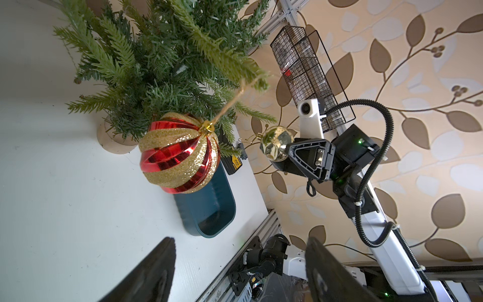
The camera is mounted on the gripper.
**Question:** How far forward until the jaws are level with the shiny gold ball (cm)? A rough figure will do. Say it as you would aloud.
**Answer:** Twenty centimetres.

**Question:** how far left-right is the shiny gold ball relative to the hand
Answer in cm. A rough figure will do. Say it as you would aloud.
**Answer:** Right: six centimetres.

